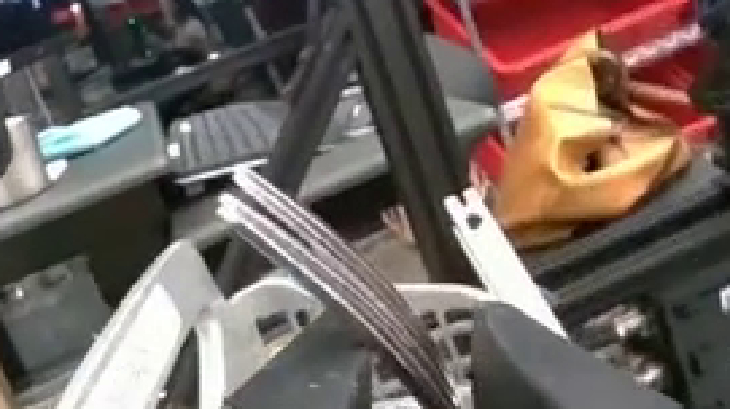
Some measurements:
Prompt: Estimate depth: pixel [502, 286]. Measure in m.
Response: 0.451m

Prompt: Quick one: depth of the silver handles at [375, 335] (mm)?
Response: 98mm

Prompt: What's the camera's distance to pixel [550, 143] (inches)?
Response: 52.8in

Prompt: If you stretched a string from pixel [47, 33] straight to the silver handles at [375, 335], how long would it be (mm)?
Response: 1104mm

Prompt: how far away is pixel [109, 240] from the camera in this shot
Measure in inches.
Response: 32.3in

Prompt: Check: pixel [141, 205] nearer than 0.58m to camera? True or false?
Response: False

